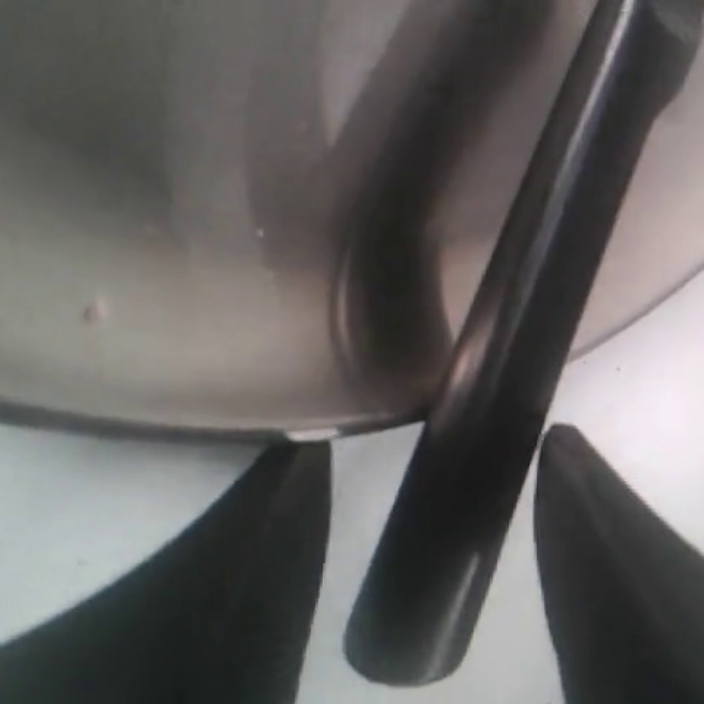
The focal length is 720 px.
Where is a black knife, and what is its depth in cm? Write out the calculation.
Position in the image: (540, 294)
Edges: (470, 314), (568, 352)
Apparent size = sqrt((568 - 470)^2 + (352 - 314)^2) = 105 px
Real size ≈ 1.7 cm
Depth = focal length * real size / apparent size = 720 * 1.7 / 105 = 11.7 cm
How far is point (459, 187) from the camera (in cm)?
12.6
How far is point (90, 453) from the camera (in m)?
0.11
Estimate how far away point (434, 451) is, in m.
0.11
